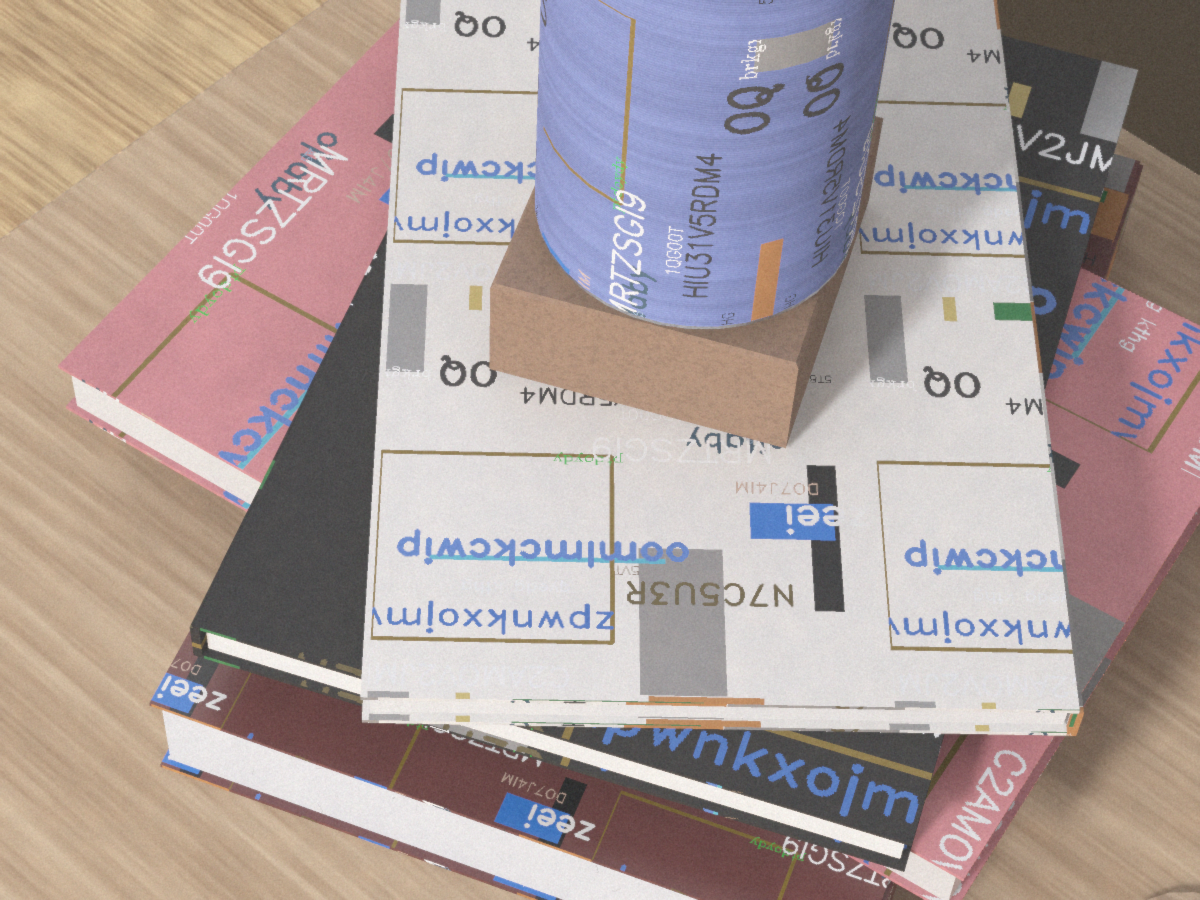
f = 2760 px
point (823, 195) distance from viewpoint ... 52.7cm
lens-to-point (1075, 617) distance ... 57.4cm
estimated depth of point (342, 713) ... 57.1cm
